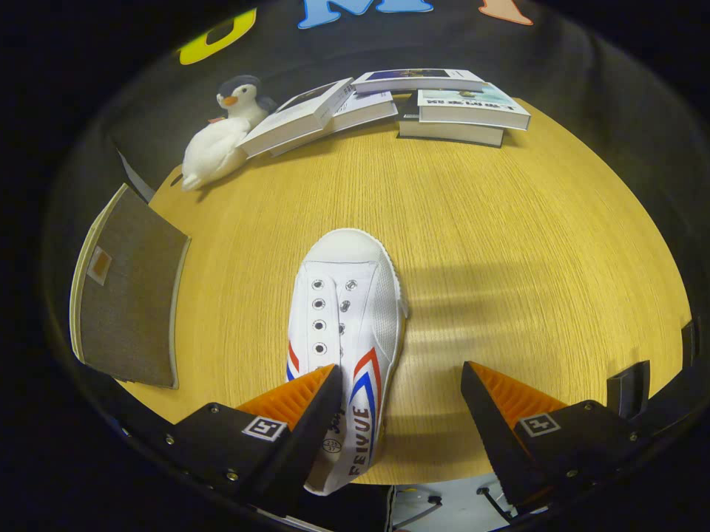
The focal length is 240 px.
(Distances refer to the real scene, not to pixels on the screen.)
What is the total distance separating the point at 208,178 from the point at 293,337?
0.417 m

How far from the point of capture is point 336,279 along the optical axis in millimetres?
187

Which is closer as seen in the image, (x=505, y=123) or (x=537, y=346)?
(x=537, y=346)

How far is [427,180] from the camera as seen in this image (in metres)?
0.280

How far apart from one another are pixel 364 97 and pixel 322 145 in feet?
0.470

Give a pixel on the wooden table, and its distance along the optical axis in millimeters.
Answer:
(512, 244), 212 millimeters

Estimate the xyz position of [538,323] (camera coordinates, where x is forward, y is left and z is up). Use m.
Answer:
(0.170, -0.165, -0.060)

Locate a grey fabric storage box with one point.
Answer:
[130, 295]

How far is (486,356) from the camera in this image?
6.73 inches

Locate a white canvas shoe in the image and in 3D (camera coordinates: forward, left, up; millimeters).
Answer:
(345, 325), at (165, 7, -47)

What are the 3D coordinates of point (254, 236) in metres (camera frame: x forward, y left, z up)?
(0.310, 0.139, 0.047)

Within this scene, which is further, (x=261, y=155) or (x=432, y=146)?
(x=261, y=155)

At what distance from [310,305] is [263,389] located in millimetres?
128

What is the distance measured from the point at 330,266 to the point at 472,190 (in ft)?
0.661

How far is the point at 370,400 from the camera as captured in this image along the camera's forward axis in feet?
0.441

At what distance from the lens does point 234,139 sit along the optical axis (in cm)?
35.6

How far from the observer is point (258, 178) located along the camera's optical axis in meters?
0.378

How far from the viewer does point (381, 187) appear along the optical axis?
0.292m

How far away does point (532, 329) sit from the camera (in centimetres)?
16.9

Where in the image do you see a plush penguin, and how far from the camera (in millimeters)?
(220,137), 348 millimeters

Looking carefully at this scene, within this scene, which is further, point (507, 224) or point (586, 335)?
point (507, 224)
